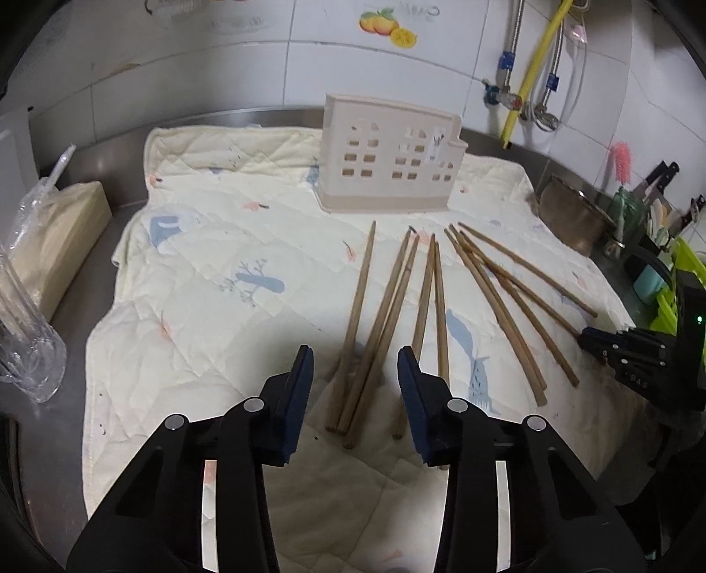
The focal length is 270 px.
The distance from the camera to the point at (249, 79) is 289 millimeters.
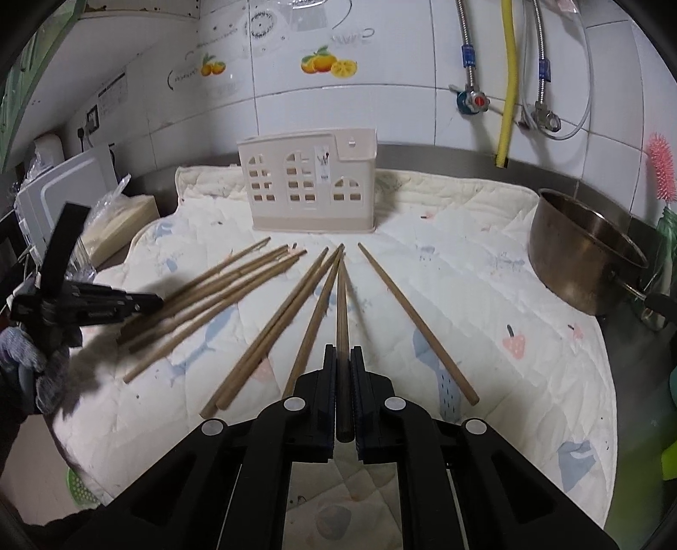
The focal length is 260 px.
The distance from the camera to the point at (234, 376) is 179 millimeters.
